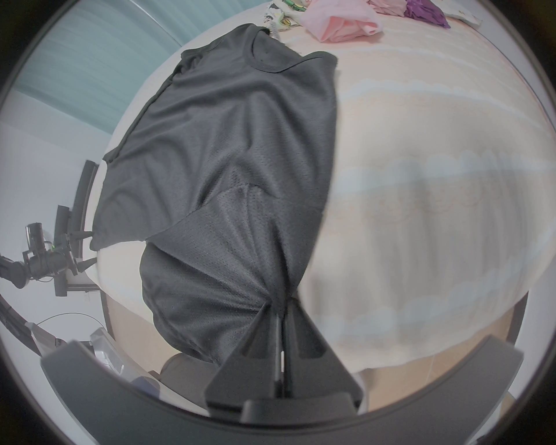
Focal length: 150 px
Operator: In this photo, does the spot at (414, 212) lie less than 4 centimetres from the point the shot was taken from?
A: Yes
B: No
Robot: B: No
Operator: How far into the scene is the spot at (399, 229), counting from the camera?
A: 6.4 centimetres
B: 10.1 centimetres
Robot: A: 6.4 centimetres
Operator: How far is the spot at (364, 350) away from the spot at (414, 212)?
A: 8.2 centimetres
B: 3.9 centimetres
Robot: A: 8.2 centimetres
Operator: What's the range from the camera to the spot at (340, 197)?
A: 11.0 centimetres
B: 7.7 centimetres
C: 5.4 centimetres
Robot: B: 7.7 centimetres
Operator: Find the distance between the spot at (381, 203) and the camera.
A: 6.9 centimetres
B: 0.8 centimetres
C: 3.4 centimetres
D: 1.7 centimetres
Robot: A: 6.9 centimetres
